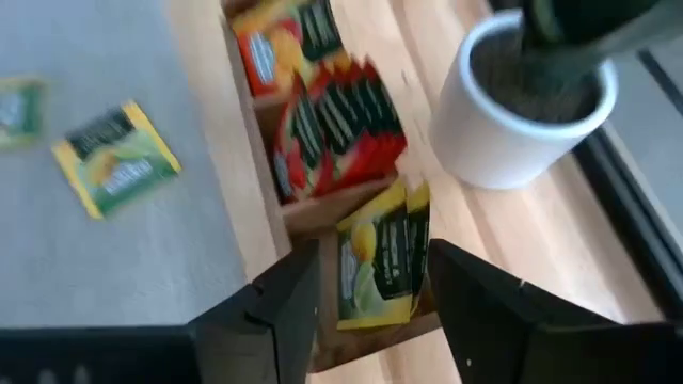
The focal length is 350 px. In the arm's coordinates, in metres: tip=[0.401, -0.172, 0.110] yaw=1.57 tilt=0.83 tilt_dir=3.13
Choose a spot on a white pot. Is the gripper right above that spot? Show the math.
White pot: at (529, 107)
Where the gripper would land: (368, 289)
Gap right in the picture ≈ 0.096 m
Gap up in the picture ≈ 0.101 m
Picture right, in the arm's axes = (cos(yaw), sin(yaw)) = (cos(1.57), sin(1.57)) = (0.001, 1.000)
Picture up, in the arm's axes = (-sin(yaw), cos(yaw)) = (-1.000, 0.001)
Move = gap right × picture right + gap up × picture up = 0.096 × (0.001, 1.000) + 0.101 × (-1.000, 0.001) = (-0.101, 0.096) m
Goal = tip + move = (0.401, -0.172) + (-0.101, 0.096) = (0.300, -0.076) m
Length of the move = √((-0.101)² + 0.096²) = 0.139 m
Lined up (within 0.02 m)? 0.139 ≥ 0.02, so no
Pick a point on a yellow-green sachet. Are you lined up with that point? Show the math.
Yellow-green sachet: at (115, 160)
Where the gripper would land: (368, 289)
Gap right in the picture ≈ -0.178 m
Gap up in the picture ≈ 0.101 m
Picture right, in the arm's axes = (cos(yaw), sin(yaw)) = (cos(1.57), sin(1.57)) = (0.001, 1.000)
Picture up, in the arm's axes = (-sin(yaw), cos(yaw)) = (-1.000, 0.001)
Move = gap right × picture right + gap up × picture up = -0.178 × (0.001, 1.000) + 0.101 × (-1.000, 0.001) = (-0.101, -0.178) m
Goal = tip + move = (0.401, -0.172) + (-0.101, -0.178) = (0.300, -0.350) m
Length of the move = √((-0.101)² + (-0.178)²) = 0.205 m
Lined up (within 0.02 m)? 0.205 ≥ 0.02, so no
